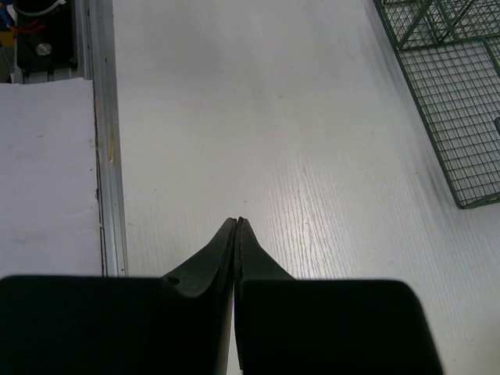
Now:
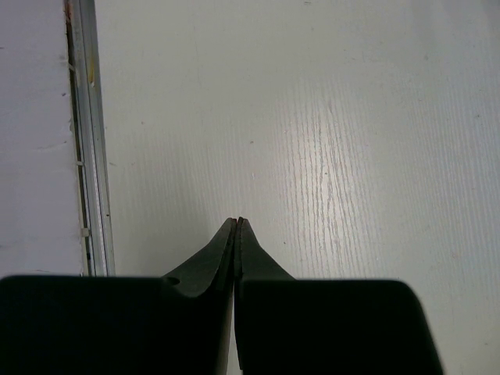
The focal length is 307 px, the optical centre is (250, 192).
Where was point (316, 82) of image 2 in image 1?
[292, 153]
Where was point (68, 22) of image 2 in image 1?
[94, 114]
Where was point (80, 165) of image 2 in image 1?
[100, 226]
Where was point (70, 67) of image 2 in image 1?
[96, 148]
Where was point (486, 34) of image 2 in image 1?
[412, 115]
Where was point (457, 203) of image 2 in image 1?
[412, 241]
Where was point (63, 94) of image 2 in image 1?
[90, 170]
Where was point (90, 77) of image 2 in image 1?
[109, 156]
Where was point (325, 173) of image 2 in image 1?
[305, 223]
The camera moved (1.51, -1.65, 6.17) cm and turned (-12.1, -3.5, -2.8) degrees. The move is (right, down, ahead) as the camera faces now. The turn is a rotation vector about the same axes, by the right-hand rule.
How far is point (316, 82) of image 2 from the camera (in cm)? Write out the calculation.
In image 1: (292, 153)
Lens distortion: small
Corrected for the turn = (292, 153) rotated by (12.1, 3.5, 2.8) degrees = (318, 86)
Disparity in y = 86 - 82 = 4 px, too small to triangulate
Estimated depth ≈ 27.9 cm
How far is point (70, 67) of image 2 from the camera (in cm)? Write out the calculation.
In image 1: (96, 148)
Lens distortion: small
Corrected for the turn = (96, 148) rotated by (12.1, 3.5, 2.8) degrees = (115, 74)
Disparity in x = 115 - 70 = 45 px
Pixels from centre = 115 - 250 = -135 px
Depth = (focal length * move right - pixels from centre * move ahead) / disparity = (307 * 1.51 - (-135) * 6.17) / 45 = (463.57 - (-832.95)) / 45 = 1296.52 / 45 = 28.8 cm
